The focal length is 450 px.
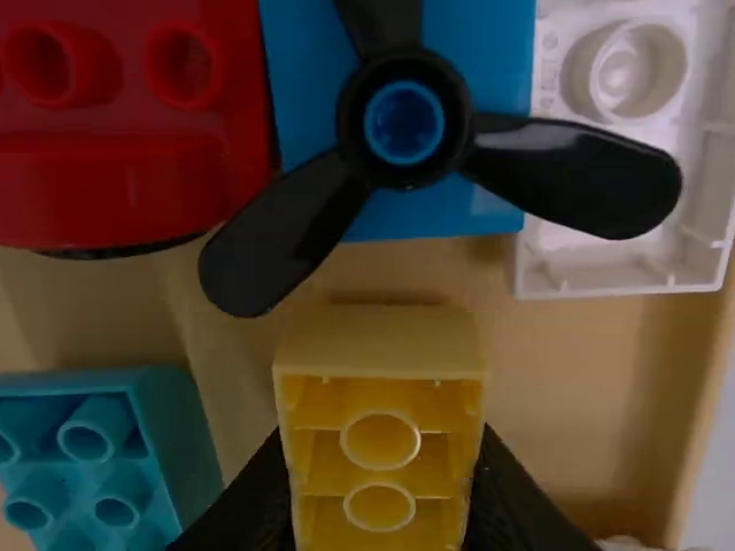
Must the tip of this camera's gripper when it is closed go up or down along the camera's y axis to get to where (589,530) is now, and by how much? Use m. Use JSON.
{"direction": "down", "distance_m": 0.028}

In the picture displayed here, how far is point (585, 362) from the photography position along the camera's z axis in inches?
3.54

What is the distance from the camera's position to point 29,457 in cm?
8.0

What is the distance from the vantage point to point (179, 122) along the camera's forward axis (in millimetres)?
55

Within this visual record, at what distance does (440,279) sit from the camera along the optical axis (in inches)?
3.31

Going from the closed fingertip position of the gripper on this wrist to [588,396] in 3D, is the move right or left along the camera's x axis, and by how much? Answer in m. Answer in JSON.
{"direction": "right", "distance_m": 0.044}

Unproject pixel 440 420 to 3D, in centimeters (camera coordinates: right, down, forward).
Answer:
(1.0, 2.2, 6.9)

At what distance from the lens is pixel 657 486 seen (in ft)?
0.31

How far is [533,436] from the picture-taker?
9.8 cm

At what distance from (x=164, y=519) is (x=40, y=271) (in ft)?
0.18

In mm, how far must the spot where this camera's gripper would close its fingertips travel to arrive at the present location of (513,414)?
29

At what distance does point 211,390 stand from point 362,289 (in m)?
0.04

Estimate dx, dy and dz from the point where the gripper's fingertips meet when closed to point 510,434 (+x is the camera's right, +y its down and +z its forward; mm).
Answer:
(29, 0, 4)

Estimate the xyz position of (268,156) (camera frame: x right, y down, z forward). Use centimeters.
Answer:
(-1.4, -1.6, 5.7)

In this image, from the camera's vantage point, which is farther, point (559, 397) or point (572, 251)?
point (559, 397)

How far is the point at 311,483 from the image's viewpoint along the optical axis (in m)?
0.07

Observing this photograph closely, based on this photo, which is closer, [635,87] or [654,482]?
[635,87]

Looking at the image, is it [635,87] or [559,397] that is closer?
[635,87]

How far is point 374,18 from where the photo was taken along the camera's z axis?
46mm

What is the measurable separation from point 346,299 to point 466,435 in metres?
0.03

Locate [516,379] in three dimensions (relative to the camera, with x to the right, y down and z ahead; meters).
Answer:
(0.029, 0.021, 0.093)

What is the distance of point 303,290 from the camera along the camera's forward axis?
0.285 feet

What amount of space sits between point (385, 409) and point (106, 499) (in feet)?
0.20

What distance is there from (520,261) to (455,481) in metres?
0.04
